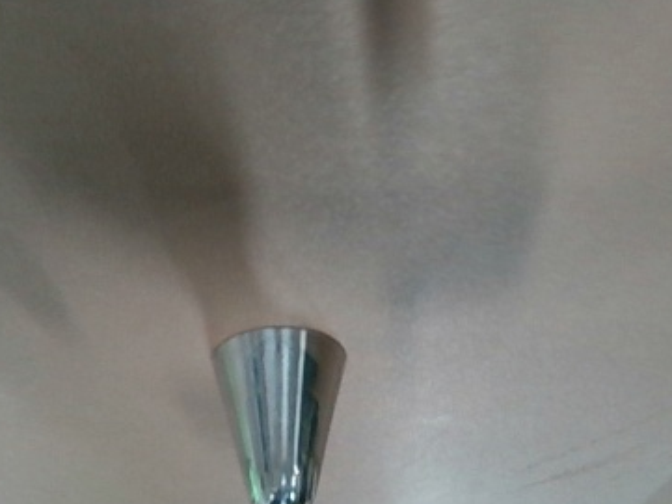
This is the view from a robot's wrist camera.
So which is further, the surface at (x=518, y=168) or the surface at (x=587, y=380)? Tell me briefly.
The surface at (x=587, y=380) is farther.
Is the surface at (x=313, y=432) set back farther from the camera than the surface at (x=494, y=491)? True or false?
False.
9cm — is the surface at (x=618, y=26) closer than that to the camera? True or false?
False.
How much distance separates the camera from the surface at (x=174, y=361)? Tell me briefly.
It's about 21.3cm away.
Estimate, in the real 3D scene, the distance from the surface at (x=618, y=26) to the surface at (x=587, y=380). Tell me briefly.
I'd say 14.1cm.
